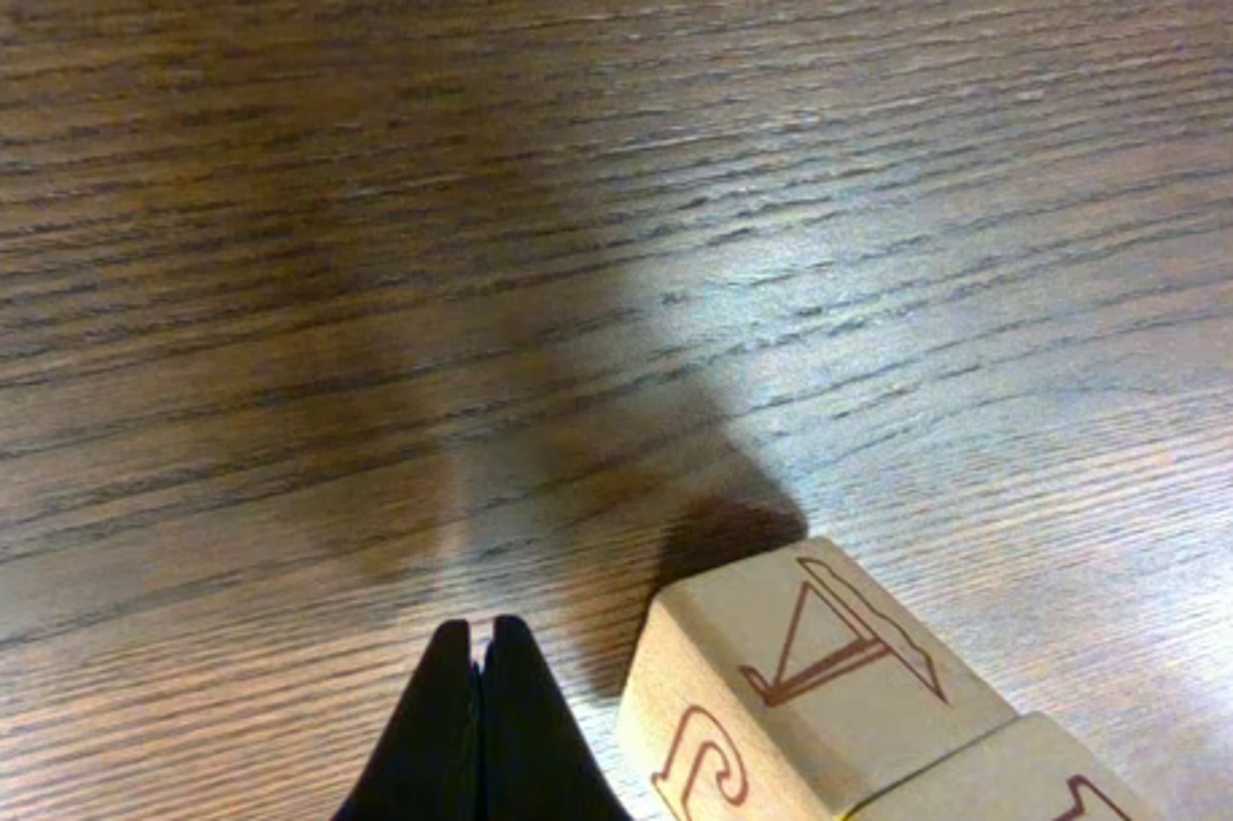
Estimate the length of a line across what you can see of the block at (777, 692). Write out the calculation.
True size ≈ 4.0 cm
Opposite edges: (644, 777), (905, 612)
Apparent size = sqrt((905 - 644)^2 + (777 - 612)^2) = 309 px
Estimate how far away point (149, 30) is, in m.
0.07
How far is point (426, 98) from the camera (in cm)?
7.6
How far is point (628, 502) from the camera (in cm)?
10.7
